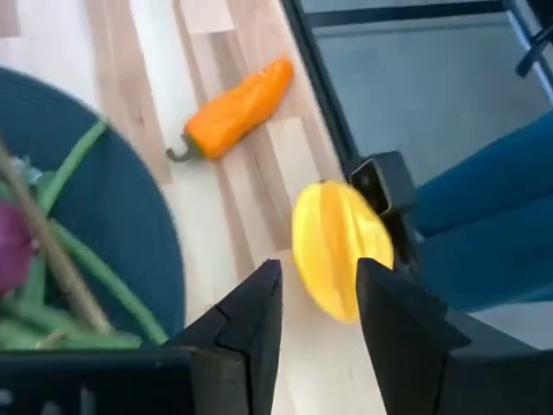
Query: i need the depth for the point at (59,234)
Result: 233 millimeters
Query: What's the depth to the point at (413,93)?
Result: 1368 millimeters
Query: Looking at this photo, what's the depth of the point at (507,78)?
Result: 1490 millimeters
